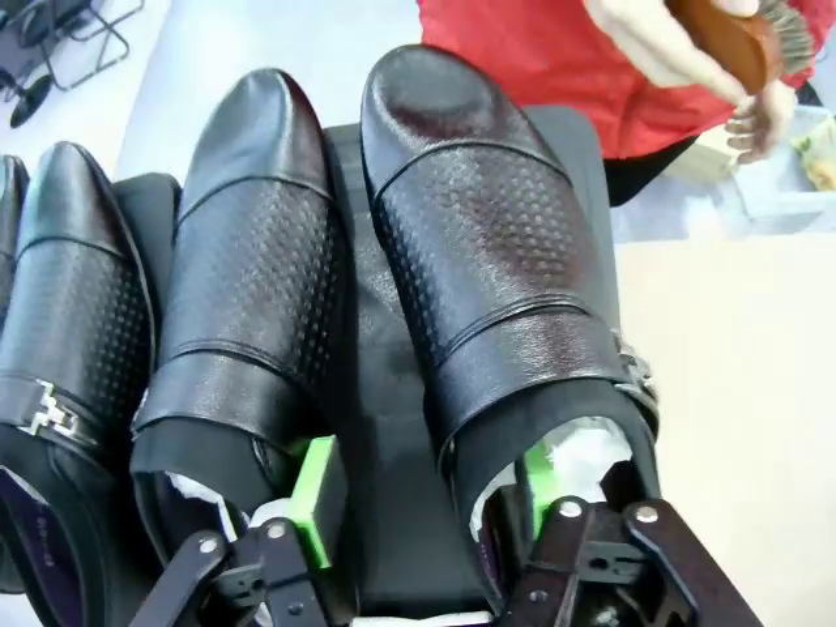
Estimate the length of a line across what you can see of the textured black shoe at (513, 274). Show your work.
Real size: about 7.3 cm
Endpoints: (402, 304), (596, 252)
Size in the image = sqrt((596 - 402)^2 + (304 - 252)^2) = 201 px
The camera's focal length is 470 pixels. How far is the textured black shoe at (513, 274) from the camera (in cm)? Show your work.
Depth = focal length * real size / size in the image = 470 * 7.3 / 201 = 17.1 cm
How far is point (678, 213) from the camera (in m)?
1.22
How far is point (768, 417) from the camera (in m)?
0.27
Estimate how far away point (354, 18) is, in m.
1.58
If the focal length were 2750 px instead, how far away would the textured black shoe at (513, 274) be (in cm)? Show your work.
Depth = focal length * real size / size in the image = 2750 * 7.3 / 201 = 99.9 cm
